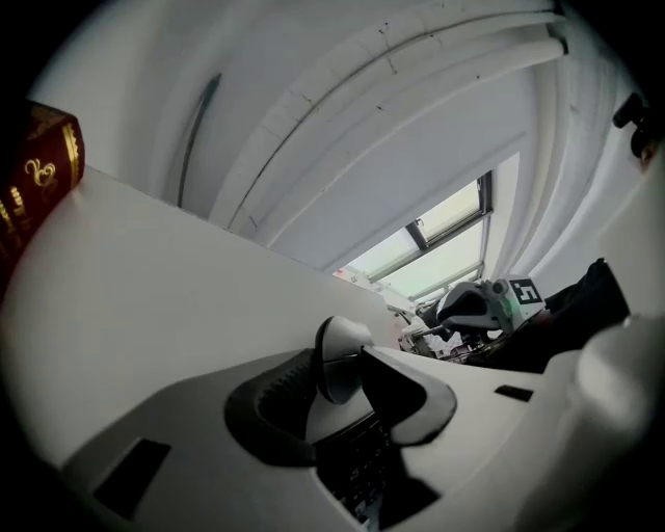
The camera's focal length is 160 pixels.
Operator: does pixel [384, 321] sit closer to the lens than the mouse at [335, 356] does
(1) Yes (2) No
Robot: (2) No
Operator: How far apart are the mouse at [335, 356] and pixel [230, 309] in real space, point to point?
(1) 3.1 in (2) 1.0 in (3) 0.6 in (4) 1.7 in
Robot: (1) 3.1 in
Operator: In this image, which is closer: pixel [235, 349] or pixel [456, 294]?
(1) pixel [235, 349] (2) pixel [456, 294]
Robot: (1) pixel [235, 349]
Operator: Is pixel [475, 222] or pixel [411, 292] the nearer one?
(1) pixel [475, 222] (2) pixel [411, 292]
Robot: (1) pixel [475, 222]
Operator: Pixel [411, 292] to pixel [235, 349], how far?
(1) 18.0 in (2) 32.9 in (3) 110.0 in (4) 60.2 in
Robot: (3) 110.0 in
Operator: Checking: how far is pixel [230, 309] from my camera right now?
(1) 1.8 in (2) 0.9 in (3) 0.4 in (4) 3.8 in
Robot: (4) 3.8 in
